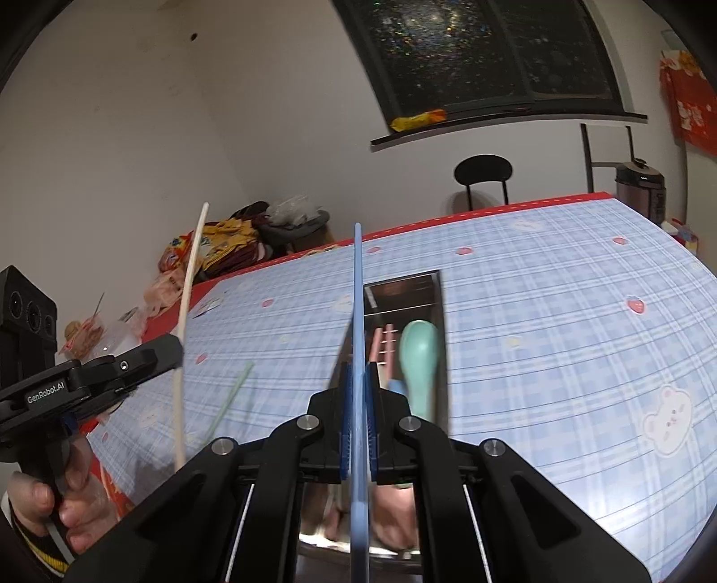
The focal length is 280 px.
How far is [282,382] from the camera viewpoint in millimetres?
298

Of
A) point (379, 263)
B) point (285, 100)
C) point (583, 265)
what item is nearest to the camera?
point (583, 265)

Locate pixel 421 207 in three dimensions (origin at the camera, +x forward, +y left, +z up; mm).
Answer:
(1242, -309, 431)

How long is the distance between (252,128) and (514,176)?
4.324 feet

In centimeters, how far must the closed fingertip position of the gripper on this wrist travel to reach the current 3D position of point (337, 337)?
20.9

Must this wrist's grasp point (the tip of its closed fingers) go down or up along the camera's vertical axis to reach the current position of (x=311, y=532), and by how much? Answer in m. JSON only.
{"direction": "down", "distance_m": 0.113}

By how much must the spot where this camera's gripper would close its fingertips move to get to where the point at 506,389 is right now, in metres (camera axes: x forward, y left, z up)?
(0.063, -0.121, -0.037)

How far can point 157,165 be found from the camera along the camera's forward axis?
85.3 centimetres

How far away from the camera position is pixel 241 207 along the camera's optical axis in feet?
4.423

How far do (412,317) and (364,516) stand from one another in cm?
26.1

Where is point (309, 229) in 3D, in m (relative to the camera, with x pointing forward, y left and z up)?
(1.155, 0.203, 0.295)

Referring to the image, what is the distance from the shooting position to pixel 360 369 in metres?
0.114

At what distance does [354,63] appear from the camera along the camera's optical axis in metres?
0.916

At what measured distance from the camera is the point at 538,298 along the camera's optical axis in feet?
0.846

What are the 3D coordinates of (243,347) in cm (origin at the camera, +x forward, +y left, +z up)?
(39.4, 17.3, -7.5)

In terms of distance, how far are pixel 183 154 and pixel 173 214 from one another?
331 millimetres

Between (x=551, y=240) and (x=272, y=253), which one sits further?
(x=272, y=253)

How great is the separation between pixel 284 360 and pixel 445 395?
0.221 m

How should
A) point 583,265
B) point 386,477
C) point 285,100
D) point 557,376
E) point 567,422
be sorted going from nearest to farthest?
point 386,477 < point 567,422 < point 557,376 < point 583,265 < point 285,100

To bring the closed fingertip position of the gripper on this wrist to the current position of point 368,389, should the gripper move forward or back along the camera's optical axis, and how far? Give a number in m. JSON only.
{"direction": "back", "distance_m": 0.029}

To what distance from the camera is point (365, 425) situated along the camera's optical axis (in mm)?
92

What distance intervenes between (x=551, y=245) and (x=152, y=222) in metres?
1.228

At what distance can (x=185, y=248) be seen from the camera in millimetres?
849

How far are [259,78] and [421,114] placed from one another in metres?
0.839

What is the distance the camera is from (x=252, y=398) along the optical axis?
0.949 ft

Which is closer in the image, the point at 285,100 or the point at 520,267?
the point at 520,267

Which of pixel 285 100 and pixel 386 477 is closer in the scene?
pixel 386 477
